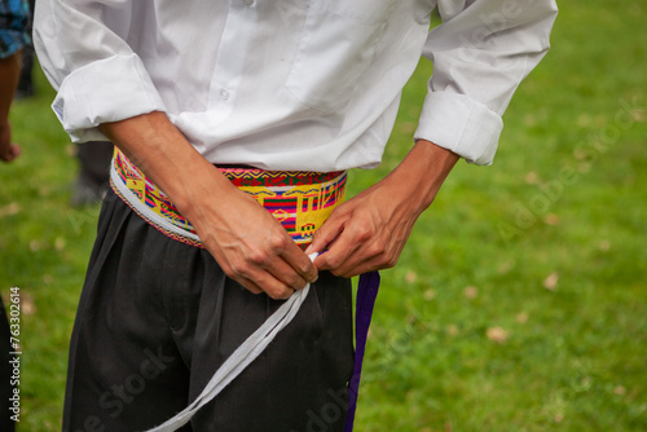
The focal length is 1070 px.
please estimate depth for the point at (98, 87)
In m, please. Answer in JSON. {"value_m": 1.40}
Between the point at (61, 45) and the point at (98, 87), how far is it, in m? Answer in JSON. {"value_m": 0.08}
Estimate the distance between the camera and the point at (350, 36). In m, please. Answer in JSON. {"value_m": 1.40}
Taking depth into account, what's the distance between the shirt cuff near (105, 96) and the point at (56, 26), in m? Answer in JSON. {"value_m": 0.12}
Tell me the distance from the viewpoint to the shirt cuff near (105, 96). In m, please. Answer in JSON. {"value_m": 1.40}
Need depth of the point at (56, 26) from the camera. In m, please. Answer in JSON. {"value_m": 1.41}
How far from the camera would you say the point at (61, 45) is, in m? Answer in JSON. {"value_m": 1.41}
